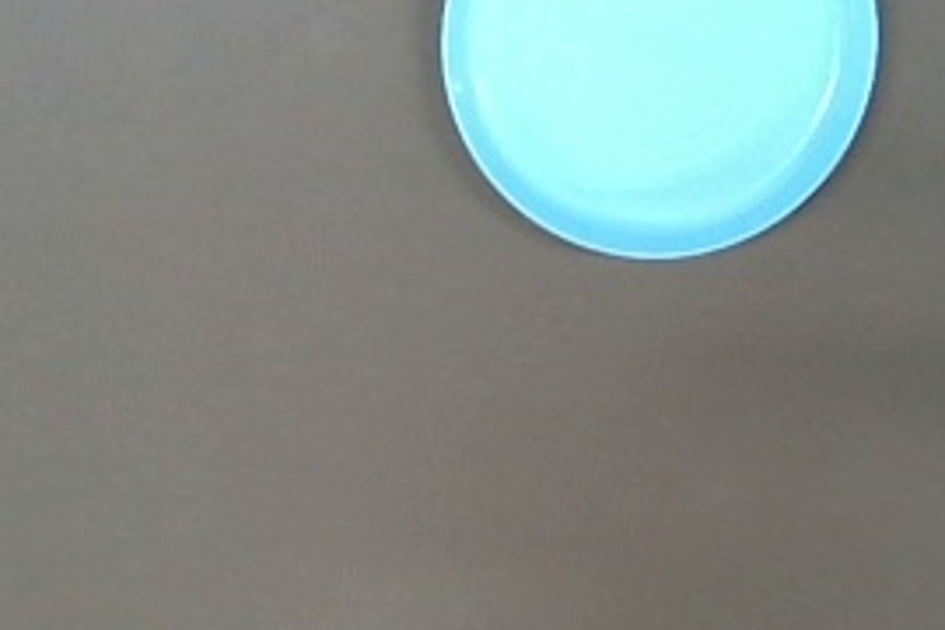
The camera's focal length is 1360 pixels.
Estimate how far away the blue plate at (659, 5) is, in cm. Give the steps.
True size ≈ 18.5 cm
Edge pixels: (442, 40), (876, 40)
Apparent size = 876 - 442 = 434 px
Distance from the camera = focal length · true size / apparent size = 1360 · 18.5 / 434 = 58.0 cm
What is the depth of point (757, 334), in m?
0.622
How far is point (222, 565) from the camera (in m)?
0.664
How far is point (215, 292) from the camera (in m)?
0.636
